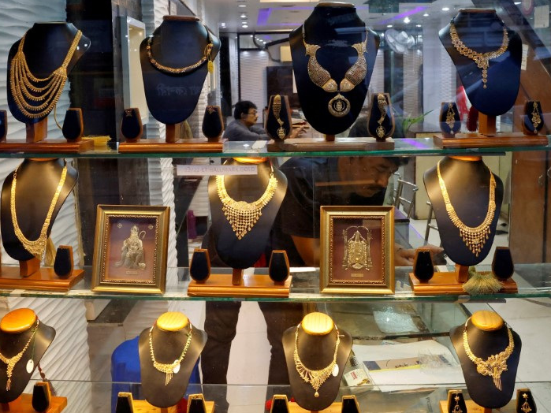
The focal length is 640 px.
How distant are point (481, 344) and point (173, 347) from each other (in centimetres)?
78

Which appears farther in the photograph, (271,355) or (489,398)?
(271,355)

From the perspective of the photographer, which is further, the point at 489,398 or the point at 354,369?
the point at 354,369

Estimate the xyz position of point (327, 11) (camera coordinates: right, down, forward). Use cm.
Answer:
(12, -46, 151)

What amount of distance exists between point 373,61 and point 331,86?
12 cm

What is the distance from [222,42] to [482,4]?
32.0 inches

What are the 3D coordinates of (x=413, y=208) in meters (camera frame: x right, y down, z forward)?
(0.40, 0.01, 1.84)

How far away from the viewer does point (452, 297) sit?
159cm

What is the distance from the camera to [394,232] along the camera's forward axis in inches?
64.8

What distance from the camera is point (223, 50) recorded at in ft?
6.76

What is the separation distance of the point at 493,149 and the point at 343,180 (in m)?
0.54

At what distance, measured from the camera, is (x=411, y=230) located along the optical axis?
70.4 inches

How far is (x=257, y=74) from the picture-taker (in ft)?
6.81

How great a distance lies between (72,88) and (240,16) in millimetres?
603

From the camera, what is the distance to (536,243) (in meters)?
1.90

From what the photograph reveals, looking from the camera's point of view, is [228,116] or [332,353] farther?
[228,116]

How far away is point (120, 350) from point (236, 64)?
3.30ft

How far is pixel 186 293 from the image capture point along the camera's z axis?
1.64 meters

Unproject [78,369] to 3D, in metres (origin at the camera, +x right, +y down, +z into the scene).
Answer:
(-0.68, 0.56, 2.24)

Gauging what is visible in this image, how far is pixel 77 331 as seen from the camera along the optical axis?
7.40 ft

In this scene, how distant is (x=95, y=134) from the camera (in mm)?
2158
